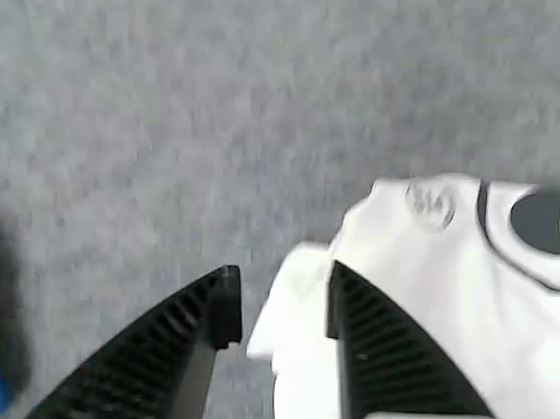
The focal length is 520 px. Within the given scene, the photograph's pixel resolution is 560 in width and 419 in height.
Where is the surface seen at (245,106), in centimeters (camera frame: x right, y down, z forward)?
(-1.8, -5.6, 27.7)

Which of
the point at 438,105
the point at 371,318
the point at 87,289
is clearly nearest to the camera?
the point at 371,318

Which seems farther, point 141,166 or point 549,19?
point 549,19

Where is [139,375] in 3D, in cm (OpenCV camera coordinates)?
(-2.5, 2.9, 9.3)

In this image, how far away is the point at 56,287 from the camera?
247 mm

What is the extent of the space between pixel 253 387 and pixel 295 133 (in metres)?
0.128

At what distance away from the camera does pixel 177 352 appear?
100 millimetres

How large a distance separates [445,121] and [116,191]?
0.178m

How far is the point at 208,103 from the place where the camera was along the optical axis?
0.277 m

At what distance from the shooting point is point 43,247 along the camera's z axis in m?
0.251

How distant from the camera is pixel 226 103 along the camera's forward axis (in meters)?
0.277

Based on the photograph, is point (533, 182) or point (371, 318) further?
point (533, 182)

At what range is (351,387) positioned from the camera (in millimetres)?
91

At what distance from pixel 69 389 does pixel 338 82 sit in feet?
0.761

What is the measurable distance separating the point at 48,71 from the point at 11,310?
0.418 feet

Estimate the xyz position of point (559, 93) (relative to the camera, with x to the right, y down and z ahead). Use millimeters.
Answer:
(154, -64, 292)

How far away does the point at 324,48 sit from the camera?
291 mm

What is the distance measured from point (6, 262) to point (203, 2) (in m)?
0.176

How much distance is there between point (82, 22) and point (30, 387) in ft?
0.633

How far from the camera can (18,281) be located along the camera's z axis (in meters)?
0.247

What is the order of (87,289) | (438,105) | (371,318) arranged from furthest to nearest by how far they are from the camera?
1. (438,105)
2. (87,289)
3. (371,318)

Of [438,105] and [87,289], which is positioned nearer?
[87,289]

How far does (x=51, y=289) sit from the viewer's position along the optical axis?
24.7 cm
